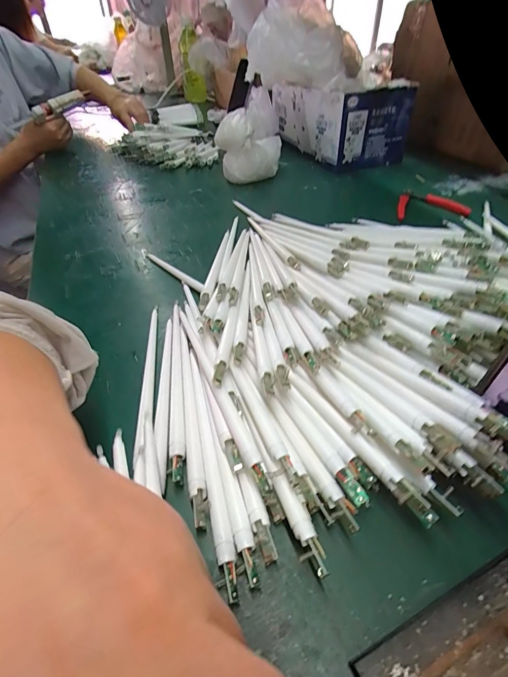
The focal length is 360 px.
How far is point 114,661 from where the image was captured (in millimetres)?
81

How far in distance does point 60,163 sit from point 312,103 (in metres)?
0.550

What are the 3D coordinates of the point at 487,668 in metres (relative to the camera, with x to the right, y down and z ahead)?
(0.111, 0.157, 0.169)

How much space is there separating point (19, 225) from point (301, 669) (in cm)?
103.4

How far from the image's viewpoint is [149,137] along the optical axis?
750 mm

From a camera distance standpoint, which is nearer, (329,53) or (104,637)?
(104,637)

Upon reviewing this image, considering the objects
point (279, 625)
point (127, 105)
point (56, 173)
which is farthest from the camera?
point (127, 105)

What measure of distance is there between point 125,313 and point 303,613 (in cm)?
30.7

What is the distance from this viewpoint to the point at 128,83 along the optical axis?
1.585 metres

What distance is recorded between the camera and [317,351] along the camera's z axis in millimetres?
277

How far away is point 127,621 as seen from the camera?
8.7 centimetres

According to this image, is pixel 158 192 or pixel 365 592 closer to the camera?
pixel 365 592

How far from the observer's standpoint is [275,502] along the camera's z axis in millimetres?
225

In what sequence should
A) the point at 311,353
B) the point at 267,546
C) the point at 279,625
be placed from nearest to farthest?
the point at 279,625, the point at 267,546, the point at 311,353

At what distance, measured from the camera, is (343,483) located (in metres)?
0.224

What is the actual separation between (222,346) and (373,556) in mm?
178

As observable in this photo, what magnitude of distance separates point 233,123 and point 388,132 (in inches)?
12.11

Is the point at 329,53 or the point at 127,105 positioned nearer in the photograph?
the point at 329,53

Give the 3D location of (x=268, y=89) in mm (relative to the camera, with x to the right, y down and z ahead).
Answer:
(34, -580, 831)

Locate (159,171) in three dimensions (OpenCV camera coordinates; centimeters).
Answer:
(-19.7, -35.0, 74.7)

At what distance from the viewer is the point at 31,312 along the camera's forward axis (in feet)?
0.649

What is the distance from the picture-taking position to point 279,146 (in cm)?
70.0

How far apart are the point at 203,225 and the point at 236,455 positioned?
1.283 ft
